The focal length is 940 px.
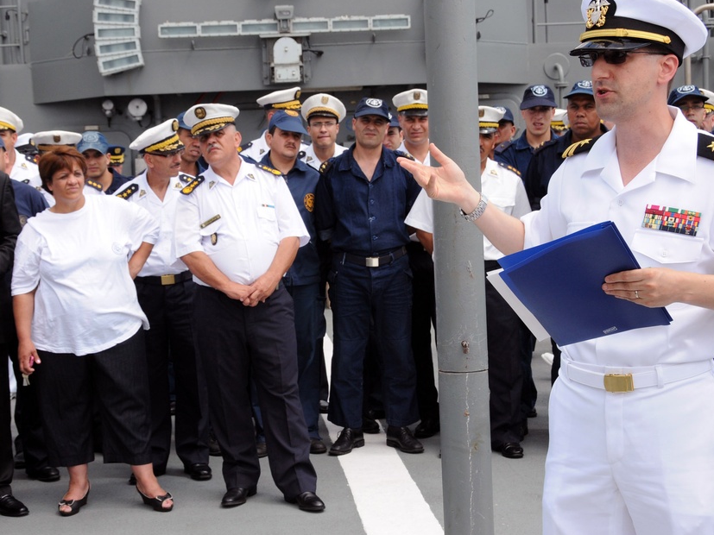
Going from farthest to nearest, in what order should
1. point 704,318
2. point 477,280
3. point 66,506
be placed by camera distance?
1. point 66,506
2. point 477,280
3. point 704,318

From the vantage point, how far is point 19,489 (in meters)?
4.88

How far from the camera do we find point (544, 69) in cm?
1013

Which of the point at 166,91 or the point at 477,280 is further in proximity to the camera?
the point at 166,91

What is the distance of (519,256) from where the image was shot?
6.77 ft

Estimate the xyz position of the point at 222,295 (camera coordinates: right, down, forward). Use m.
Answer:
(-0.64, 0.13, 4.43)

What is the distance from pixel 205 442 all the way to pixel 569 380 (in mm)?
3126

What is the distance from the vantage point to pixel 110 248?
4.45m

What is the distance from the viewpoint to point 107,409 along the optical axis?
176 inches

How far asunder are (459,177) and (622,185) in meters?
0.38

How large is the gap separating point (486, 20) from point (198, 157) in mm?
4737

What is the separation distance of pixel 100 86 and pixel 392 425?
576 centimetres

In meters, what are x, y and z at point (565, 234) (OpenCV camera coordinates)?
(0.52, -0.08, 2.34)

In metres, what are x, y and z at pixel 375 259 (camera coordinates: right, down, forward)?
(0.10, -0.05, 5.18)

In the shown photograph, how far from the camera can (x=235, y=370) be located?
4465 millimetres

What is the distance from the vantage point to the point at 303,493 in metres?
4.36

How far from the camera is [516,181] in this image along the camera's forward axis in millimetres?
5222

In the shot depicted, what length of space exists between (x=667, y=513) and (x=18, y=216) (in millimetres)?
3618

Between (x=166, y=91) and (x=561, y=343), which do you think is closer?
(x=561, y=343)

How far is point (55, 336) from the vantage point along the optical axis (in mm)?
4421

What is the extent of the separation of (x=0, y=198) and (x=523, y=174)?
3.12 m

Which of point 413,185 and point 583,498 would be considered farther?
point 413,185

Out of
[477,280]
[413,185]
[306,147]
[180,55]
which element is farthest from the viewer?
[180,55]
